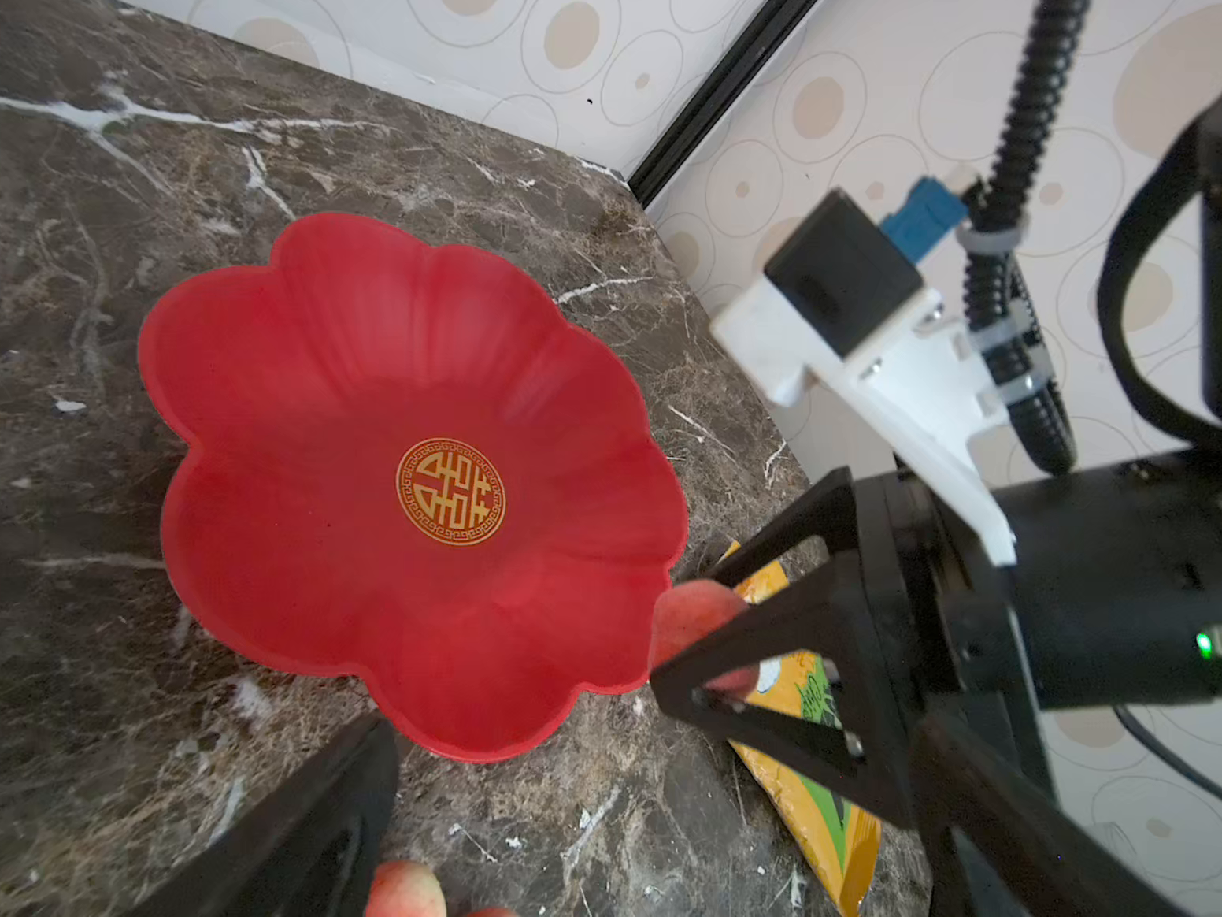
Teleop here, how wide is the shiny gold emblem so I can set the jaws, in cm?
6.0 cm
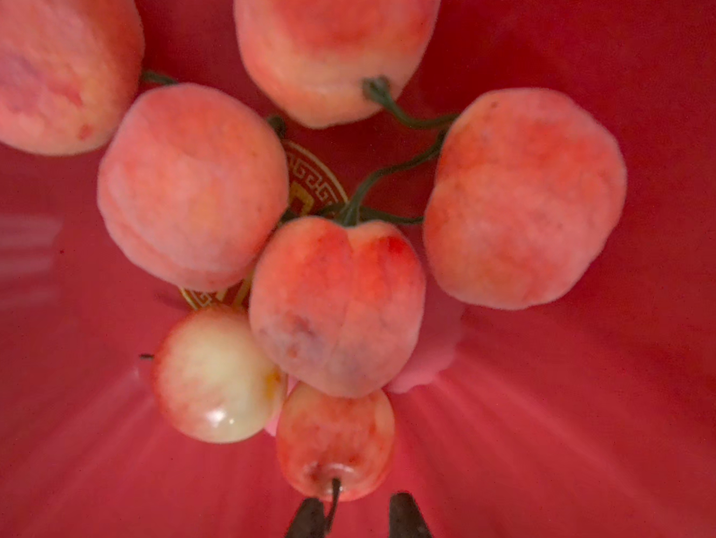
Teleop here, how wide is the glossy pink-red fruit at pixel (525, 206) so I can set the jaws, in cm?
3.5 cm
